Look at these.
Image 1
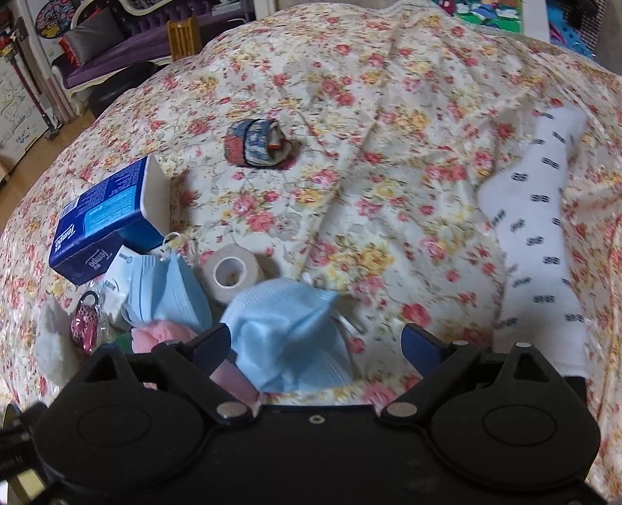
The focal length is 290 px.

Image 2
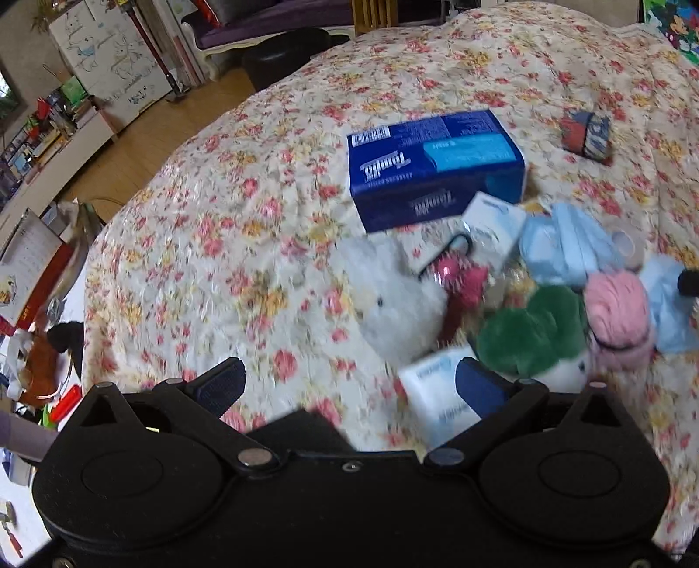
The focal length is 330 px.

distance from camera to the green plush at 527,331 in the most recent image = 17.5 cm
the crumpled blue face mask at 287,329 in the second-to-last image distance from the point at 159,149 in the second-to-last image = 35.4 cm
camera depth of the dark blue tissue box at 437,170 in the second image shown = 24.6 cm
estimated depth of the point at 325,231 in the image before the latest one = 25.2 cm
